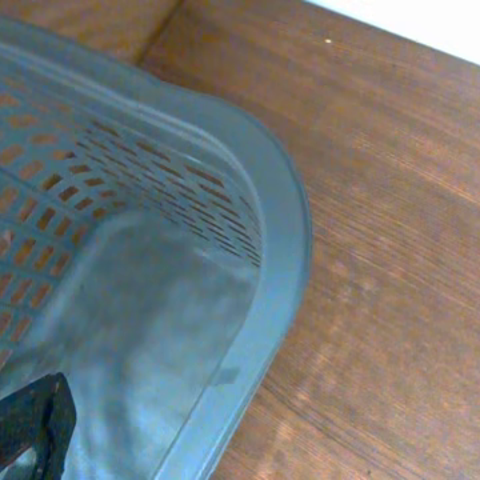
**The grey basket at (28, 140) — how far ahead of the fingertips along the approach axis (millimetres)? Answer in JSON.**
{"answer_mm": 275}

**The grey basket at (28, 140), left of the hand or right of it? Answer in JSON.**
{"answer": "left"}

